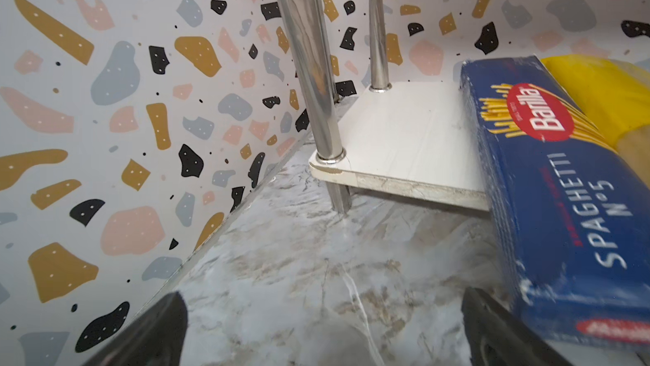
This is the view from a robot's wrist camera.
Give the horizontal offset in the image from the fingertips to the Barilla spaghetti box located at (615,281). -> 11.1 cm to the right
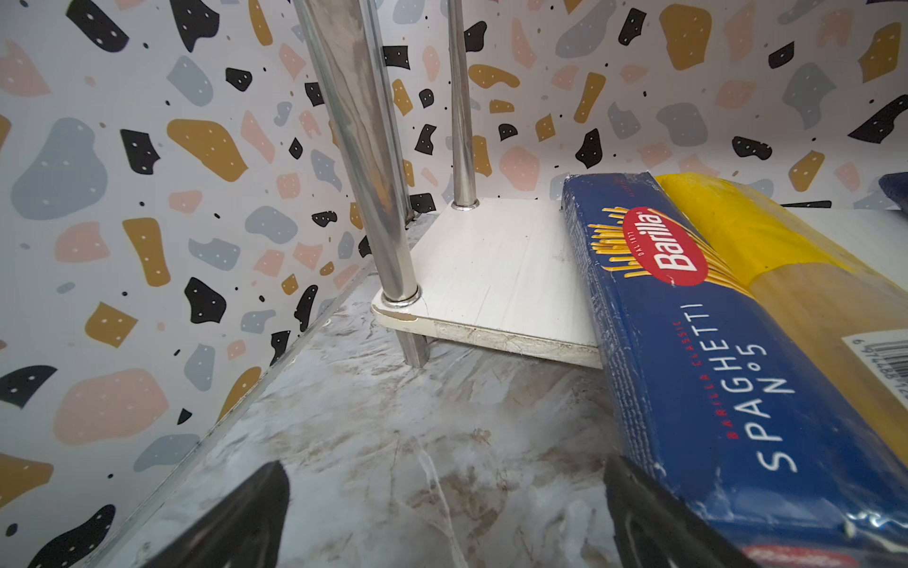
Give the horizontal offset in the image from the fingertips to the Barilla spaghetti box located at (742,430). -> 9.4 cm to the right
